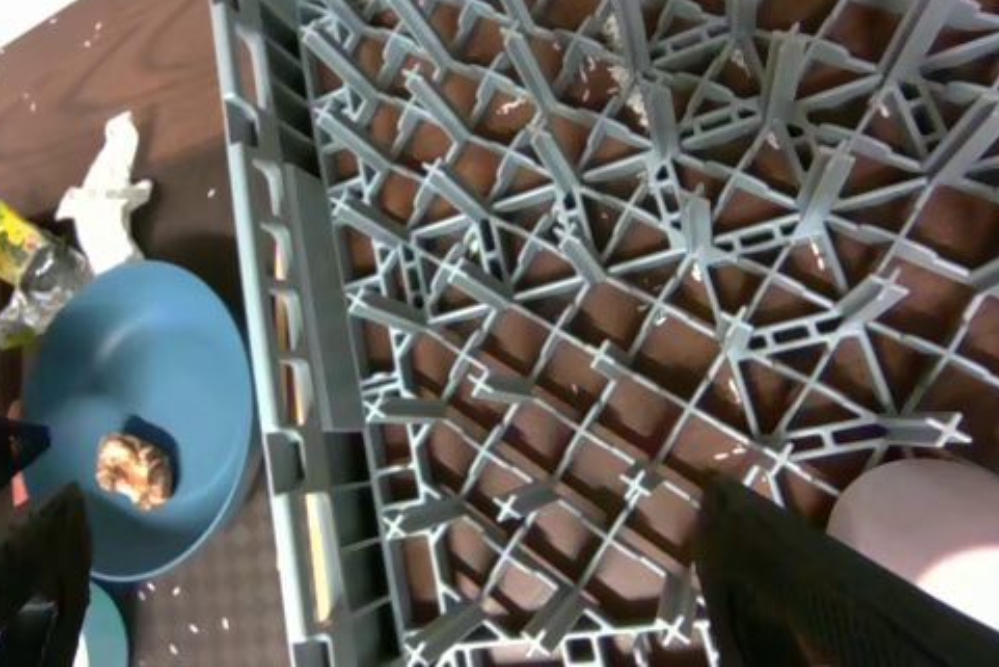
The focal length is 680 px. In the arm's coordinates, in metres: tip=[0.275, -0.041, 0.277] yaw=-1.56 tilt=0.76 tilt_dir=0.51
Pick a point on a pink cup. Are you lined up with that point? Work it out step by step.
Pink cup: at (968, 543)
Where the gripper would land, going straight down: (627, 470)
Error right in the picture ≈ 0.111 m
Error up in the picture ≈ -0.017 m
Picture right, in the arm's axes = (cos(yaw), sin(yaw)) = (cos(-1.56), sin(-1.56)) = (0.011, -1.000)
Picture up, in the arm's axes = (-sin(yaw), cos(yaw)) = (1.000, 0.011)
Move = error right * picture right + error up * picture up = 0.111 * (0.011, -1.000) + (-0.017) * (1.000, 0.011) = (-0.016, -0.111) m
Target = tip + move = (0.275, -0.041) + (-0.016, -0.111) = (0.259, -0.152) m
Distance to move = sqrt((-0.016)^2 + (-0.111)^2) = 0.112 m
Lined up (within 0.02 m)? 0.112 >= 0.02, so no
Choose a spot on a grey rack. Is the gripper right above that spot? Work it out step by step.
Grey rack: at (636, 229)
Where the gripper would land, going straight down: (627, 470)
Error right in the picture ≈ 0.011 m
Error up in the picture ≈ 0.125 m
Picture right, in the arm's axes = (cos(yaw), sin(yaw)) = (cos(-1.56), sin(-1.56)) = (0.011, -1.000)
Picture up, in the arm's axes = (-sin(yaw), cos(yaw)) = (1.000, 0.011)
Move = error right * picture right + error up * picture up = 0.011 * (0.011, -1.000) + 0.125 * (1.000, 0.011) = (0.125, -0.010) m
Target = tip + move = (0.275, -0.041) + (0.125, -0.010) = (0.400, -0.051) m
Distance to move = sqrt(0.125^2 + (-0.010)^2) = 0.125 m
Lined up (within 0.02 m)? 0.125 >= 0.02, so no
